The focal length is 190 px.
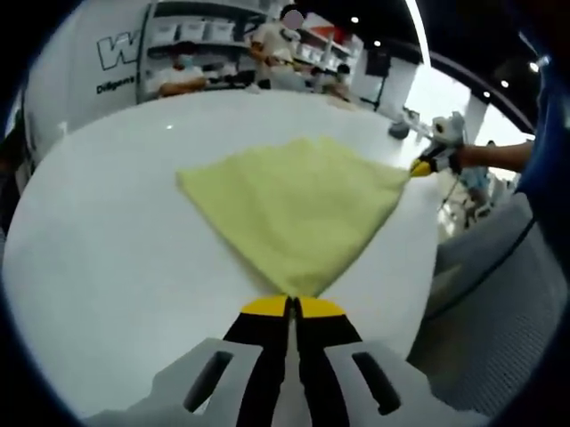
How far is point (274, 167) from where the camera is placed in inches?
10.76

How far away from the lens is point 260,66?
121.1 centimetres

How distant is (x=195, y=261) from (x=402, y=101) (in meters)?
5.759

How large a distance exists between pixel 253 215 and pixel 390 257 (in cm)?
15.8

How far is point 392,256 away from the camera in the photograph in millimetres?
189

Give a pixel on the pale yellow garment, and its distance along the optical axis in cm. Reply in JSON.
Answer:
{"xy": [298, 209], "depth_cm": 21.1}

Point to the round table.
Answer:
(98, 258)

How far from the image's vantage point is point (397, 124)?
71.8cm

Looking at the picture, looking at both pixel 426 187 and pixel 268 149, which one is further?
pixel 426 187

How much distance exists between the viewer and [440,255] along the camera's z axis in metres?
0.207

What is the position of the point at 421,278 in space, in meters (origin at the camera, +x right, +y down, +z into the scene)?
(0.152, 0.075, 0.169)

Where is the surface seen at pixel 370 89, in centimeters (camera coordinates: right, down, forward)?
(209.7, -322.9, 382.7)

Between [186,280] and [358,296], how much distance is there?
0.475ft

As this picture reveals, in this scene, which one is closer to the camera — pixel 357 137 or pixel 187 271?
pixel 187 271

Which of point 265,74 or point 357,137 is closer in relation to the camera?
point 357,137

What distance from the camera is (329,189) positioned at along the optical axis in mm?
250

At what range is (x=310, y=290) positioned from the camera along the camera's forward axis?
0.141 meters

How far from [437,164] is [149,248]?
485mm

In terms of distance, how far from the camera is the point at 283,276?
14.6 cm
